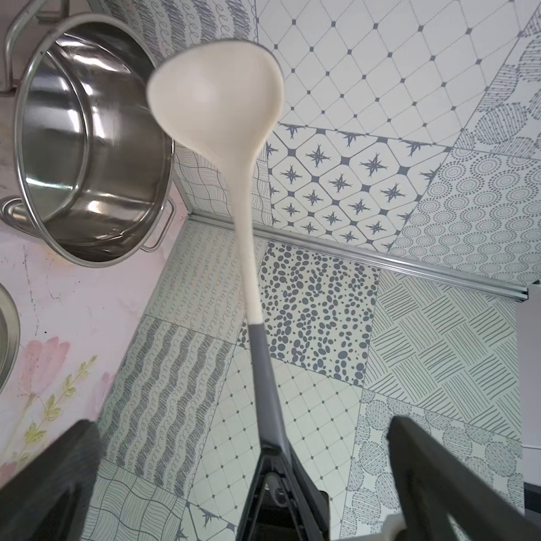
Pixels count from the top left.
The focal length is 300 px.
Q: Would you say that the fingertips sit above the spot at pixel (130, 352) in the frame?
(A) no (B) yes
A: A
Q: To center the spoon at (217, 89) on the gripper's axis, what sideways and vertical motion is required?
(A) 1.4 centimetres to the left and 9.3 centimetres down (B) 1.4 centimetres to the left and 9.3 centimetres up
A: B
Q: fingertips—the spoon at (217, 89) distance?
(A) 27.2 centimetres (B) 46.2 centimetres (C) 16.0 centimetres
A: C
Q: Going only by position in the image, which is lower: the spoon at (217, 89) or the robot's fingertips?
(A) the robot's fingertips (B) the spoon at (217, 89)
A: A
